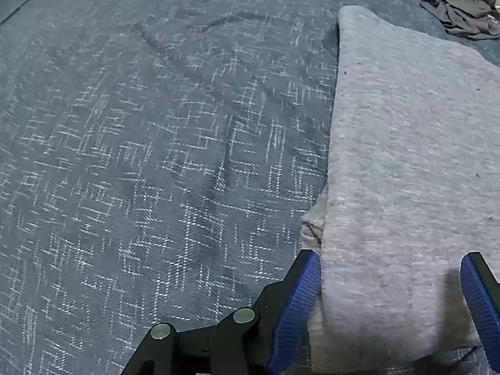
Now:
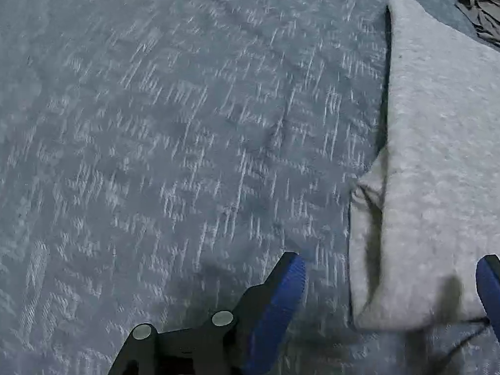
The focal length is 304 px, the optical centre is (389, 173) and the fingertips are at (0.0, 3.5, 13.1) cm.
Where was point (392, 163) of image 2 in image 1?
[329, 195]
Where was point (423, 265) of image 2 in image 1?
[371, 302]
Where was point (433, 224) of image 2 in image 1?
[379, 257]
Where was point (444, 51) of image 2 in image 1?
[399, 57]
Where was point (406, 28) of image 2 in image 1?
[351, 41]
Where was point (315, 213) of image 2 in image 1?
[266, 255]
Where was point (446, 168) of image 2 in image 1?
[397, 189]
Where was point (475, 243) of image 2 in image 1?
[434, 271]
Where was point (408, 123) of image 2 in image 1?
[350, 146]
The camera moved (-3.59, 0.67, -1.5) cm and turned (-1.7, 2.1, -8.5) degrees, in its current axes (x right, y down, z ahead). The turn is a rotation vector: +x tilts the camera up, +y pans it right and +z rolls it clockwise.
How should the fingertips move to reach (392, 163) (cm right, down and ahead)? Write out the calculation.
Match in image 1: (329, 195)
Lens distortion: small
Without the rotation = (329, 195) rotated by (1.7, -2.1, 8.5) degrees = (316, 176)
Disparity in x = 316 - 392 = -76 px
Pixels from centre = 316 - 389 = -73 px
Depth = (focal length * move right - pixels from centre * move ahead) / disparity = (304 * (-3.59) - (-73) * (-1.5)) / (-76) = (-1091.36 - 109.5) / (-76) = -1200.86 / (-76) = 15.8 cm
Right of the camera = (x - centre x) * depth / focal length = (392 - 389) * 15.8 / 304 = 0.2 cm
Down from the camera = (y - centre y) * depth / focal length = (163 - 173) * 15.8 / 304 = -0.5 cm
Offset = (right, down, depth) - fingertips = (0.2, -0.5, 15.8) - (0.0, 3.5, 13.1) = (0.2, -4.0, 2.7) cm
Between the fingers? no
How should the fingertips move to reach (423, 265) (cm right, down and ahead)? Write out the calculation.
Match in image 1: (371, 302)
Lens distortion: small
Without the rotation = (371, 302) rotated by (1.7, -2.1, 8.5) degrees = (342, 287)
Disparity in x = 342 - 423 = -81 px
Pixels from centre = 342 - 389 = -47 px
Depth = (focal length * move right - pixels from centre * move ahead) / disparity = (304 * (-3.59) - (-47) * (-1.5)) / (-81) = (-1091.36 - 70.5) / (-81) = -1161.86 / (-81) = 14.3 cm
Right of the camera: about 1.7 cm
Down from the camera: about 4.5 cm
Offset = (right, down, depth) - fingertips = (1.7, 4.5, 14.3) - (0.0, 3.5, 13.1) = (1.7, 1.0, 1.2) cm
Between the fingers? maybe
